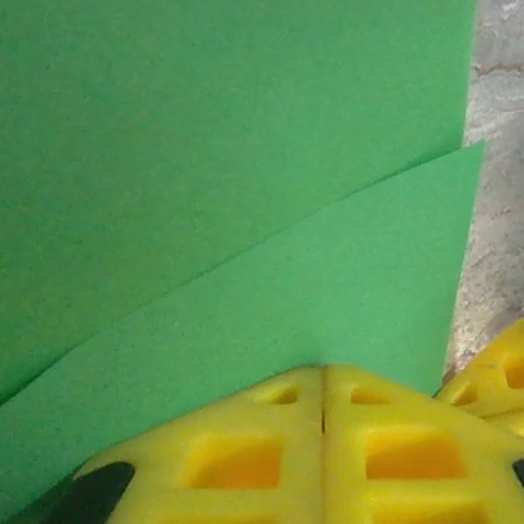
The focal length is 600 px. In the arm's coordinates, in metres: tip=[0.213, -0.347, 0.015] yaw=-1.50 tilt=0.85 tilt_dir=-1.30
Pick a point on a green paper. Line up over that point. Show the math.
Green paper: at (353, 287)
Where the gripper would land: (308, 393)
Offset right in the image ≈ 0.008 m
Offset up in the image ≈ 0.015 m
Image right, in the arm's axes = (cos(yaw), sin(yaw)) = (cos(-1.50), sin(-1.50)) = (0.071, -0.997)
Image up, in the arm's axes = (-sin(yaw), cos(yaw)) = (0.997, 0.071)
Move = offset right × image right + offset up × image up = 0.008 × (0.071, -0.997) + 0.015 × (0.997, 0.071) = (0.016, -0.007) m
Goal = tip + move = (0.213, -0.347) + (0.016, -0.007) = (0.229, -0.354) m
Length of the move = √(0.016² + (-0.007)²) = 0.017 m
Lined up to begin with (within 0.02 m)? 0.017 < 0.02, so yes
